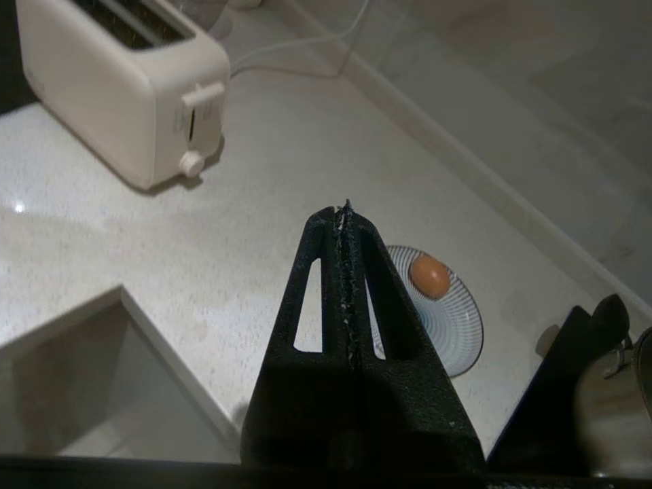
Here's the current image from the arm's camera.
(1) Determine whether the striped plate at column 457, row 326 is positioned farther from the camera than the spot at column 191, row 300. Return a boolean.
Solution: true
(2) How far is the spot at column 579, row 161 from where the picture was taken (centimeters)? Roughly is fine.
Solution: 71 cm
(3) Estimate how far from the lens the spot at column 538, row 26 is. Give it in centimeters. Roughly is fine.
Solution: 66 cm
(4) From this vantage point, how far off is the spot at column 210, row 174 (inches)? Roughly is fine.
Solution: 22 in
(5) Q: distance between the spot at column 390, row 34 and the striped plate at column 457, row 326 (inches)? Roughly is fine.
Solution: 21 in
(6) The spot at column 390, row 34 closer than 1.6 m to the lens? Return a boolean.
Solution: true
